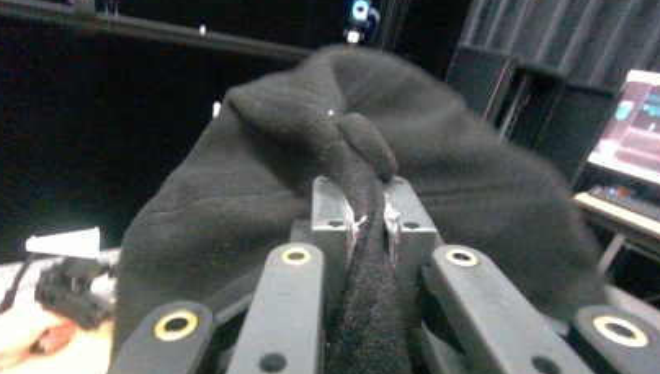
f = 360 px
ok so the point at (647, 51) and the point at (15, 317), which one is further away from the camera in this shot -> The point at (647, 51)
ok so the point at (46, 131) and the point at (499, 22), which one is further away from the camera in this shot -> The point at (499, 22)
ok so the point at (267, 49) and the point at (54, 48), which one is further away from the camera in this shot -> The point at (267, 49)
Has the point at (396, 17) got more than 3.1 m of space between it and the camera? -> No
